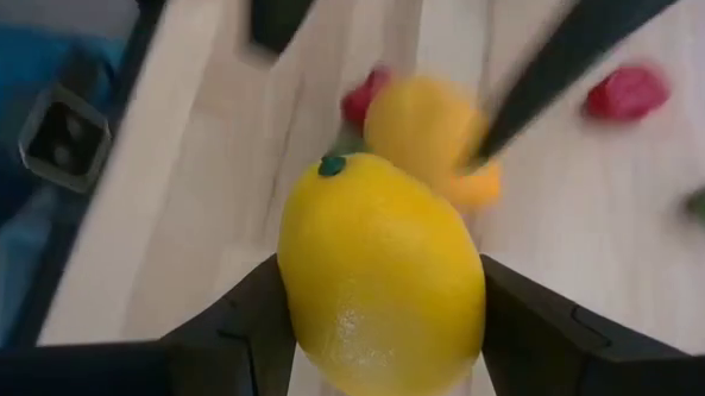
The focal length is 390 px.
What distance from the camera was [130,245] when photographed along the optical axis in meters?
0.225

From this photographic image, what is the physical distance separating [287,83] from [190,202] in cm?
9.7

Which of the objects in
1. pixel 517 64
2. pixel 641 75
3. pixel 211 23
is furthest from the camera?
pixel 211 23

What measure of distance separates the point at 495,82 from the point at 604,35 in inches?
7.29

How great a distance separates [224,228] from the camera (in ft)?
0.735

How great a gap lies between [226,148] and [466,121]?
0.479 feet

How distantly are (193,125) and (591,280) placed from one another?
24.9 cm

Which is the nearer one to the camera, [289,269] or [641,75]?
[289,269]

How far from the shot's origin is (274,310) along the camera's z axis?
73 mm

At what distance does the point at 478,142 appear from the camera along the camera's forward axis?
80 mm

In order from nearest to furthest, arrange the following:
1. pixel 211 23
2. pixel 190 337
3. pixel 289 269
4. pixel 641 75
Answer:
1. pixel 190 337
2. pixel 289 269
3. pixel 641 75
4. pixel 211 23

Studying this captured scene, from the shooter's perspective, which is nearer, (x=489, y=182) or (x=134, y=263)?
(x=489, y=182)

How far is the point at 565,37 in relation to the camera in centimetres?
6.8

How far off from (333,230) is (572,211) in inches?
7.15

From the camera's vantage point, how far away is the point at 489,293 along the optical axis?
91 millimetres

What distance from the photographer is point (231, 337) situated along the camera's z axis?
60 mm

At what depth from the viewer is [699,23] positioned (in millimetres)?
241

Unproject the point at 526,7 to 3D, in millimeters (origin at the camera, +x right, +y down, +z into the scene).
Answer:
(116, -127, 256)

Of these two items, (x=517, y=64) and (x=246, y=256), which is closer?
(x=246, y=256)

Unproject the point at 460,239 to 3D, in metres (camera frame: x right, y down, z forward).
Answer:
(0.024, 0.009, 0.085)

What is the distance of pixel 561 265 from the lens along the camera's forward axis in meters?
0.201

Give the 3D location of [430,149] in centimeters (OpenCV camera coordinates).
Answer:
(3.5, -2.2, 17.4)

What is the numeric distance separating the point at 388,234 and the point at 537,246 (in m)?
0.159
